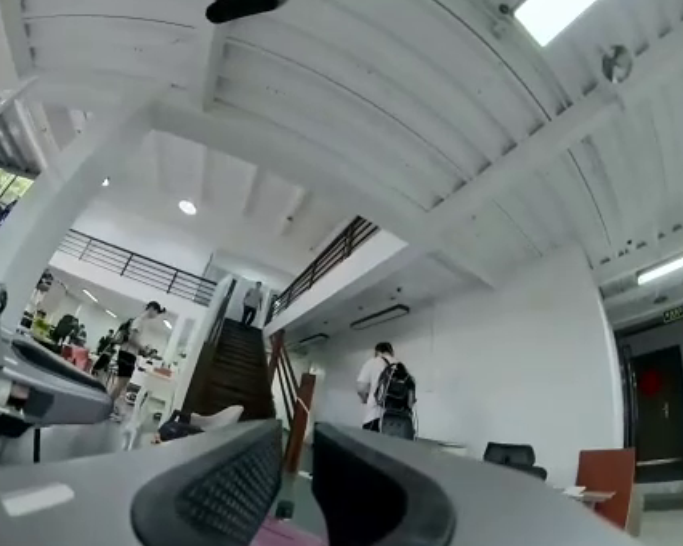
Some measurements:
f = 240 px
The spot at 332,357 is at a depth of 474 cm.
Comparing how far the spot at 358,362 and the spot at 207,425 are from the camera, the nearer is the spot at 207,425.
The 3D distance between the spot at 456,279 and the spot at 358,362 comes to 217 cm.
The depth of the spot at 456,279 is 293 cm.
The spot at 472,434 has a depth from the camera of 203 cm.
